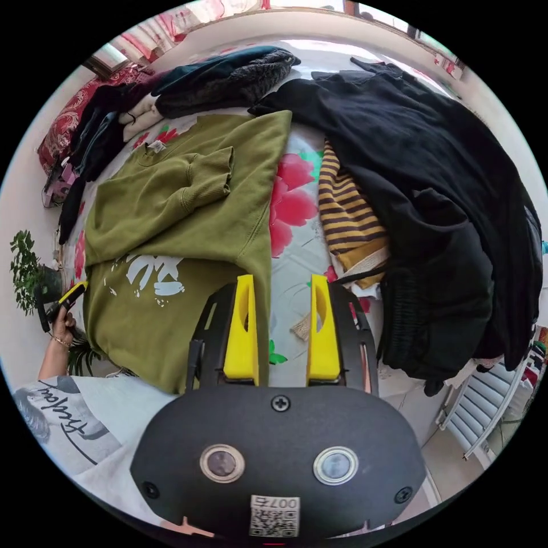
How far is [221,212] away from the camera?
192 millimetres

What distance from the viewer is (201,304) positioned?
0.21 meters

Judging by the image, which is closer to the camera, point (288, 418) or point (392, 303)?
point (288, 418)

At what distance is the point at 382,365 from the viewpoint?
0.17 metres

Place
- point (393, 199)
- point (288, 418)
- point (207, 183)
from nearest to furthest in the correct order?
point (288, 418), point (393, 199), point (207, 183)

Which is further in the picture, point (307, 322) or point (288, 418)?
point (307, 322)

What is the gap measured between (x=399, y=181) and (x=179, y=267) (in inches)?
12.50

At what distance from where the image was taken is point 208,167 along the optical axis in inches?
7.63

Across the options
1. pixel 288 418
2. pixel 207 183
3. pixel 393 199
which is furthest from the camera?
pixel 207 183

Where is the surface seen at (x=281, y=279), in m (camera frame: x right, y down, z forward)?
(0.007, 0.000, 0.199)

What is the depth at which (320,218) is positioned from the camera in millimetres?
192

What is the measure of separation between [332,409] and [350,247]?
6.68 inches

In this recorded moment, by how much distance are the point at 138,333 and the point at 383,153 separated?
487 mm

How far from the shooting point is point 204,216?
7.97 inches

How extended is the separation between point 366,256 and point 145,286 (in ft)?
1.14

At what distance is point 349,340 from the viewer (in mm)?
69

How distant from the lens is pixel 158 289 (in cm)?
22.4

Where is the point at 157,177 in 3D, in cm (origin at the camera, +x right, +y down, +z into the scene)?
(-20.6, -17.9, 19.9)

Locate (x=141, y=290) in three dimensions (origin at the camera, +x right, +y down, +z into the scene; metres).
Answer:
(-0.245, 0.021, 0.231)

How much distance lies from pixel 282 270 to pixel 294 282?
2.1cm

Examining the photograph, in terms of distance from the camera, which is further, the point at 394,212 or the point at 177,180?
the point at 177,180

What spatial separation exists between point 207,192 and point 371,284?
24.3 cm

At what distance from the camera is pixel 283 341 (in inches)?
7.64
